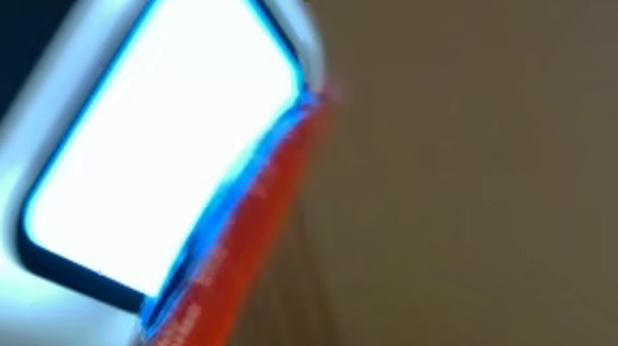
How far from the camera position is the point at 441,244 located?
414mm

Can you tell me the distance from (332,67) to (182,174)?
189 millimetres

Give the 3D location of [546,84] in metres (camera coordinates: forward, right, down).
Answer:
(0.319, 0.095, -0.035)

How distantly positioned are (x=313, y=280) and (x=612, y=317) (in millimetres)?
171

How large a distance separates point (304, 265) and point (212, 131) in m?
0.29

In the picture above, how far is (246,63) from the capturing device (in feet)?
0.59

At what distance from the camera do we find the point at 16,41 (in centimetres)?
14.1

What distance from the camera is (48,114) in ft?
0.45

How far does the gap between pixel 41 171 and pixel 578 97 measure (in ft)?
0.80

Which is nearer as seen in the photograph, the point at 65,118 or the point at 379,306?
the point at 65,118

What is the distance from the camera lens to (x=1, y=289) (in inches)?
5.57

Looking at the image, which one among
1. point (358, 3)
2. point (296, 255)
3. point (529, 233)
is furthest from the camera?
point (296, 255)

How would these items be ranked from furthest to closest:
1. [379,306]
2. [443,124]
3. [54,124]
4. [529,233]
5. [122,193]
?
[379,306] > [529,233] > [443,124] > [122,193] > [54,124]

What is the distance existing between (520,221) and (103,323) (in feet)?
0.85

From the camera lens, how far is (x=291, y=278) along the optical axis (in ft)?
1.45

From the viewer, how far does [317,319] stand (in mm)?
487

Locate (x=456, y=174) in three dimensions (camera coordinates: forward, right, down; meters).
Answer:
(0.373, 0.071, 0.002)

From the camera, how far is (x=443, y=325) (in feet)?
1.53

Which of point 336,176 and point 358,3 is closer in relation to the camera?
point 358,3

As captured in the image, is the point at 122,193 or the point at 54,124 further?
the point at 122,193

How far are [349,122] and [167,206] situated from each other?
0.687ft

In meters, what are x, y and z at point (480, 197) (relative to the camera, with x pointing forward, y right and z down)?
(0.377, 0.084, 0.014)

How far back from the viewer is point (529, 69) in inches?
12.49
